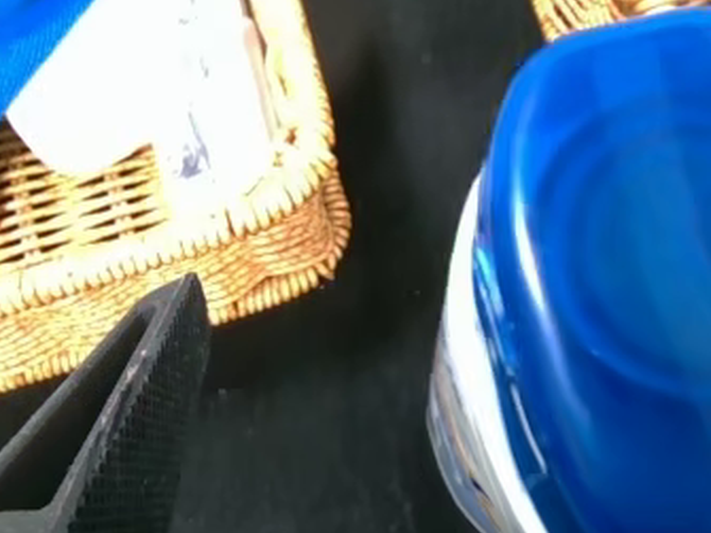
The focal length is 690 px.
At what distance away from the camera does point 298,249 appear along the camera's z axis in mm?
190

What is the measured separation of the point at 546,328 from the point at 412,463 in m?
0.15

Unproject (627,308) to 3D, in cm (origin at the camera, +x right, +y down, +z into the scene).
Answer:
(2.4, 0.4, 5.9)

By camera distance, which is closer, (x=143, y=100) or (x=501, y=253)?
(x=501, y=253)

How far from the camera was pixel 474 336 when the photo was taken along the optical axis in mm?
78

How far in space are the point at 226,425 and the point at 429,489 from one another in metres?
0.06

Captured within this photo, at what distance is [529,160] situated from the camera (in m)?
0.06

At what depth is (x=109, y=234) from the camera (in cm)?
22.6

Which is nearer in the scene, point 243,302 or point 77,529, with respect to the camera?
point 77,529

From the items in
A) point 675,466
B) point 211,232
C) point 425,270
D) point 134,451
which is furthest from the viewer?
point 425,270

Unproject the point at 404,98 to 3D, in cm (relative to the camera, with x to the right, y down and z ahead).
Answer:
(1.7, -5.8, 24.0)

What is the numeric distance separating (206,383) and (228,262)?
5.2 centimetres

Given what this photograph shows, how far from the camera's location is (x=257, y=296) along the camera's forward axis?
0.675 feet

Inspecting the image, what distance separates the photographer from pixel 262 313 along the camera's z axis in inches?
8.55

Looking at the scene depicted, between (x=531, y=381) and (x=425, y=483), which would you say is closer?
(x=531, y=381)

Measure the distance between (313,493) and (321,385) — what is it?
0.105 feet

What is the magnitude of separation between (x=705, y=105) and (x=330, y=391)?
6.40 inches

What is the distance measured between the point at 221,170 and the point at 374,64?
0.09 metres

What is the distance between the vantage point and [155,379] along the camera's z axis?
97 mm

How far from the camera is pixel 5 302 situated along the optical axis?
0.516 feet

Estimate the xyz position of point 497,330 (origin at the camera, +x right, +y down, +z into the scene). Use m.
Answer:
(0.014, 0.006, 0.068)

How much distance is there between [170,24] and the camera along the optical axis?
187 mm

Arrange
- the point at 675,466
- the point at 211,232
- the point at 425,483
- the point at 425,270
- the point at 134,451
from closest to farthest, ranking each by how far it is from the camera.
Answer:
1. the point at 675,466
2. the point at 134,451
3. the point at 211,232
4. the point at 425,483
5. the point at 425,270
